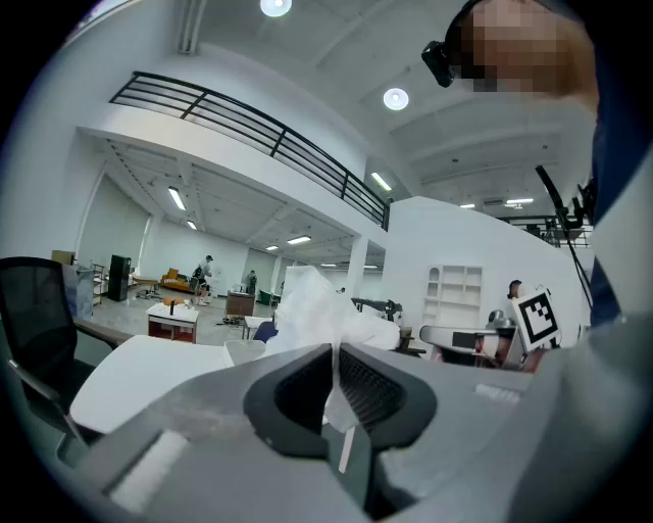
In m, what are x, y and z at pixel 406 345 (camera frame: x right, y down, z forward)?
(1.197, 1.264, 2.118)

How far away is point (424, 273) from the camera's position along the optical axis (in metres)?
2.769

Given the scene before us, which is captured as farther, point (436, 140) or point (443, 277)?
point (436, 140)

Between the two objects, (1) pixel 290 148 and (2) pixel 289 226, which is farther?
(2) pixel 289 226

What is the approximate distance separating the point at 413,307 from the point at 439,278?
754 mm

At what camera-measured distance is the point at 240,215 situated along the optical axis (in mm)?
3605

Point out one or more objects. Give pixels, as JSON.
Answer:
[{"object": "paper", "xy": [321, 312]}]

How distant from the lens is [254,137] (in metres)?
1.805

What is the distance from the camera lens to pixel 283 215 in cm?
295.0

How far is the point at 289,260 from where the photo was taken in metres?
6.631

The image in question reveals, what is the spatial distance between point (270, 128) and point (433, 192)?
6451 millimetres

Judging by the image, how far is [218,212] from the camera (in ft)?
11.942

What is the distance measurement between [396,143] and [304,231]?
4080 millimetres

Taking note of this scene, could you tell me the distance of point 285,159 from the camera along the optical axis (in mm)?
2236

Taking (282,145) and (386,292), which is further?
(386,292)

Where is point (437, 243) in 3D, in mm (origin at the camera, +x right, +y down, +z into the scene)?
(2132, -436, 2703)

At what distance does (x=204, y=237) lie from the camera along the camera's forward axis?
5.114 metres

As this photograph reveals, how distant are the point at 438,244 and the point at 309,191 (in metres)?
2.615
